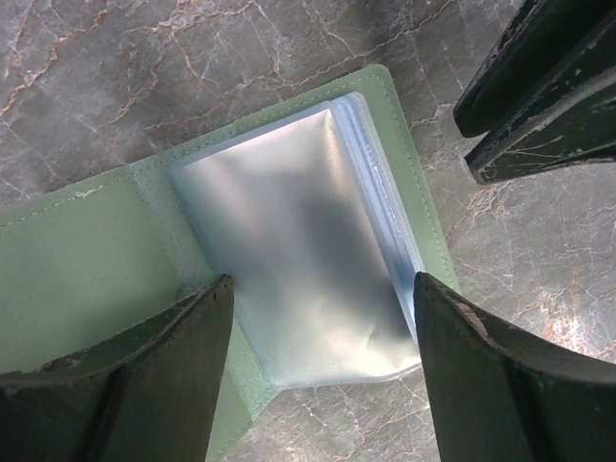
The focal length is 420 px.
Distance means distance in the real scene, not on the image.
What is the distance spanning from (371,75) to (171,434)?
0.129 metres

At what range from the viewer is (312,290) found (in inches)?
5.86

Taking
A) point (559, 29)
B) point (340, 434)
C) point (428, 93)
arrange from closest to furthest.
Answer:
point (559, 29) < point (428, 93) < point (340, 434)

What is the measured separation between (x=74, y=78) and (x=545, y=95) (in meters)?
0.140

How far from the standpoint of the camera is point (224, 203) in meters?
0.144

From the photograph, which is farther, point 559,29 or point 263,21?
point 263,21

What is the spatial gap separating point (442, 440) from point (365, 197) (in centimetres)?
7.7

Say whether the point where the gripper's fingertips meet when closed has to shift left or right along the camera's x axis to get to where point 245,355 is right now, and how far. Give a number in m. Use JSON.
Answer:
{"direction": "left", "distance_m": 0.029}

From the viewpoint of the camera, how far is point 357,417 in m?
0.183

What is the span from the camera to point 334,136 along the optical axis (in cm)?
13.6

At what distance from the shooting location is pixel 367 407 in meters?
0.182

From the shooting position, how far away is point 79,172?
0.146 meters

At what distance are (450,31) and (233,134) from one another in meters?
0.089

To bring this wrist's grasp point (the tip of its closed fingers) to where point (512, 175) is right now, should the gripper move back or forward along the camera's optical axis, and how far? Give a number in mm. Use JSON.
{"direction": "back", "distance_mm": 33}

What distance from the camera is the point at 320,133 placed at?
0.446 ft

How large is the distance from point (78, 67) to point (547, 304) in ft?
0.683

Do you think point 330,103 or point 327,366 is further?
point 327,366

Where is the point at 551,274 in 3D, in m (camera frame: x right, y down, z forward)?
(0.109, 0.020, 0.180)

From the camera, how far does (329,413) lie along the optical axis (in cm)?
18.0

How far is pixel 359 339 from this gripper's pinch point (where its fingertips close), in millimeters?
25

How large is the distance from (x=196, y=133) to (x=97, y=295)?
6.3 cm

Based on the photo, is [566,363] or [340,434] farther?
[340,434]

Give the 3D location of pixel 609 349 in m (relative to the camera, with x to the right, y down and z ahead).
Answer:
(0.147, 0.058, 0.194)

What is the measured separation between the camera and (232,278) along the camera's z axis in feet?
0.488

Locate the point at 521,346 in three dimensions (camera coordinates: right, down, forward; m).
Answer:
(0.043, 0.023, 0.081)

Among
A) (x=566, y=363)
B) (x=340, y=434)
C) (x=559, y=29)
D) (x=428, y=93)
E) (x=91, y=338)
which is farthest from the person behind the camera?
(x=340, y=434)

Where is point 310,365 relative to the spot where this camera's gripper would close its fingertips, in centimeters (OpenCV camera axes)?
(-0.4, 3.2, 0.8)
